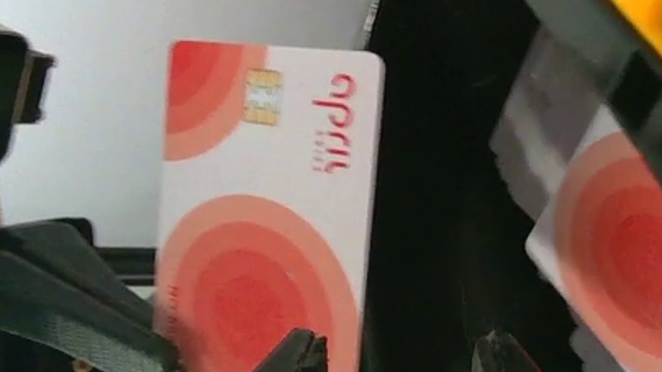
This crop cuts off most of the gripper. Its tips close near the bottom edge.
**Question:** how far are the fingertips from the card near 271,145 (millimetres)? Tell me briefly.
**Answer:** Something like 55 mm.

